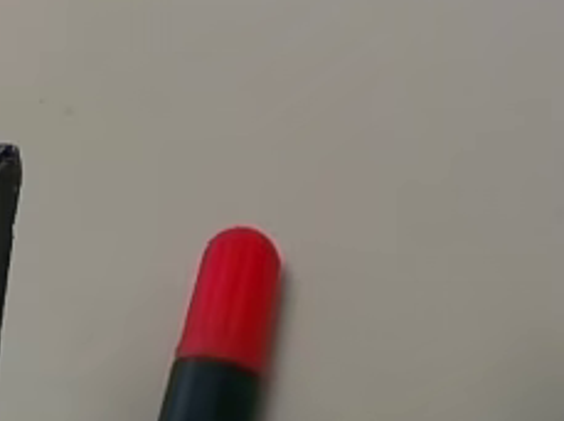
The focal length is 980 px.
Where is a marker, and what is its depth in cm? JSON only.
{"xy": [205, 387], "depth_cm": 17.8}
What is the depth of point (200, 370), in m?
0.181
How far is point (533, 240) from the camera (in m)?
0.220
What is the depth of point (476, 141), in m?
0.235
